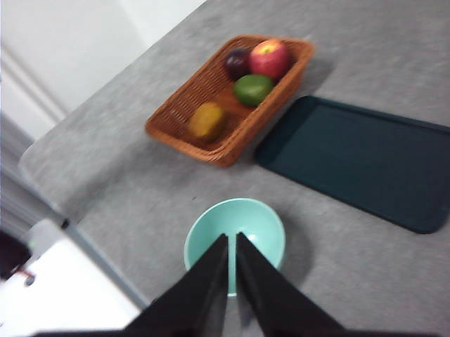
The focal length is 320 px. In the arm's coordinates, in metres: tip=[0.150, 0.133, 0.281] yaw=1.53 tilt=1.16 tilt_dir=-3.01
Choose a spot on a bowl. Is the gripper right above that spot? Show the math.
Bowl: at (250, 217)
Going straight down, the gripper lands: below the image
Error right in the image ≈ -0.054 m
Error up in the image ≈ 0.166 m
Image right, in the arm's axes = (cos(yaw), sin(yaw)) = (cos(1.53), sin(1.53)) = (0.041, 0.999)
Image up, in the arm's axes = (-sin(yaw), cos(yaw)) = (-0.999, 0.041)
Move = error right * image right + error up * image up = -0.054 * (0.041, 0.999) + 0.166 * (-0.999, 0.041) = (-0.168, -0.047) m
Goal = tip + move = (0.150, 0.133) + (-0.168, -0.047) = (-0.018, 0.086) m
Distance to move = sqrt((-0.168)^2 + (-0.047)^2) = 0.174 m
Lined up (within 0.02 m)? 0.174 >= 0.02, so no
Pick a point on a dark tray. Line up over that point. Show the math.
Dark tray: at (382, 163)
Going straight down, the gripper lands: below the image
Error right in the image ≈ 0.122 m
Error up in the image ≈ 0.234 m
Image right, in the arm's axes = (cos(yaw), sin(yaw)) = (cos(1.53), sin(1.53)) = (0.041, 0.999)
Image up, in the arm's axes = (-sin(yaw), cos(yaw)) = (-0.999, 0.041)
Move = error right * image right + error up * image up = 0.122 * (0.041, 0.999) + 0.234 * (-0.999, 0.041) = (-0.229, 0.131) m
Goal = tip + move = (0.150, 0.133) + (-0.229, 0.131) = (-0.079, 0.264) m
Distance to move = sqrt((-0.229)^2 + 0.131^2) = 0.264 m
Lined up before moving (within 0.02 m)? 0.264 >= 0.02, so no
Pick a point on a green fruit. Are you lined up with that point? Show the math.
Green fruit: at (252, 88)
Going straight down, the gripper lands: below the image
Error right in the image ≈ -0.031 m
Error up in the image ≈ 0.394 m
Image right, in the arm's axes = (cos(yaw), sin(yaw)) = (cos(1.53), sin(1.53)) = (0.041, 0.999)
Image up, in the arm's axes = (-sin(yaw), cos(yaw)) = (-0.999, 0.041)
Move = error right * image right + error up * image up = -0.031 * (0.041, 0.999) + 0.394 * (-0.999, 0.041) = (-0.395, -0.015) m
Goal = tip + move = (0.150, 0.133) + (-0.395, -0.015) = (-0.245, 0.118) m
Distance to move = sqrt((-0.395)^2 + (-0.015)^2) = 0.395 m
Lined up (within 0.02 m)? 0.395 >= 0.02, so no
